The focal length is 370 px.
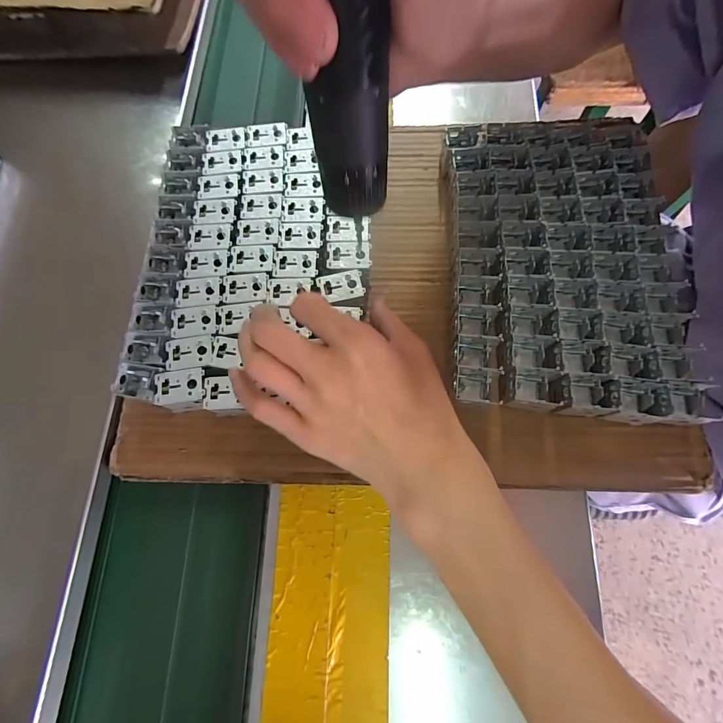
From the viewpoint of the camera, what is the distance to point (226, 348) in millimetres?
257

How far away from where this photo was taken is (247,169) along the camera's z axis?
0.30 metres

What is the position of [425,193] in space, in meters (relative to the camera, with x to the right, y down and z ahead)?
(0.055, -0.145, 0.321)

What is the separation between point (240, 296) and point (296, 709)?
0.887 feet

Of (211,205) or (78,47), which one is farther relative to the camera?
(78,47)

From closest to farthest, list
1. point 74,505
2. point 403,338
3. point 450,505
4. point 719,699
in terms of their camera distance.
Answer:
point 450,505 → point 403,338 → point 74,505 → point 719,699

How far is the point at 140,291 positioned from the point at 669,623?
1.22m

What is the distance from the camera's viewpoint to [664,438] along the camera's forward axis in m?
0.26

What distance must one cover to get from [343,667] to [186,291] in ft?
0.91

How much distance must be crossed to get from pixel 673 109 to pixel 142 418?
1.600 feet

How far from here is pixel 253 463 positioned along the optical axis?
10.28 inches

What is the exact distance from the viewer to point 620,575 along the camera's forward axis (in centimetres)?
87.9

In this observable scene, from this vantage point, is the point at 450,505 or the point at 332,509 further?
the point at 332,509

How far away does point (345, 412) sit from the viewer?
0.641ft

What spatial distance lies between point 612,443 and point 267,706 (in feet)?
0.93

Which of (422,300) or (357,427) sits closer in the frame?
(357,427)

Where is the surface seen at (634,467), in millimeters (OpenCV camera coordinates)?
(187, 73, 254)

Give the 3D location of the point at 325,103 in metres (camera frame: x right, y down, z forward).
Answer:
(-0.014, -0.099, 0.142)

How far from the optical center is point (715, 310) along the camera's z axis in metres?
0.30

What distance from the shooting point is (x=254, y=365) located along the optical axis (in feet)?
0.67

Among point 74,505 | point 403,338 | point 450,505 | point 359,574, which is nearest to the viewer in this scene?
point 450,505

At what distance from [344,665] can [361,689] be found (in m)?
0.02

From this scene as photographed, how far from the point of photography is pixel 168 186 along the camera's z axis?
0.30 metres
